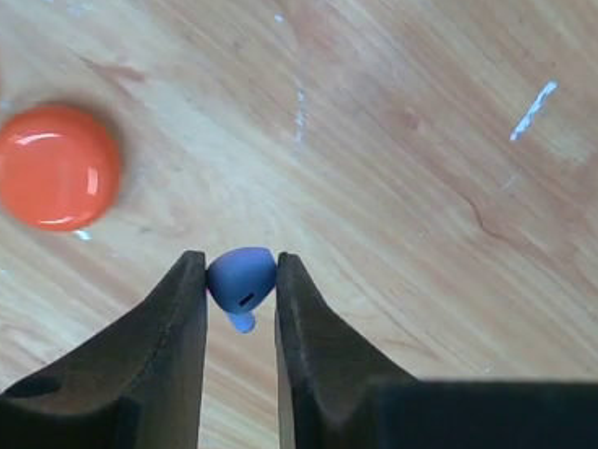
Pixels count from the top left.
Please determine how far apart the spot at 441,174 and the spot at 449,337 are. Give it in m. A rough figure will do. 0.08
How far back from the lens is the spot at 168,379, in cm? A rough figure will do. 8
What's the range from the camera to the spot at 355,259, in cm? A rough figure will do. 27
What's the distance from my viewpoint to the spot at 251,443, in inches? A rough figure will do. 13
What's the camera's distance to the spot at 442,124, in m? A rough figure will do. 0.25
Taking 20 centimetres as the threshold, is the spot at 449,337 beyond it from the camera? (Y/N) Y
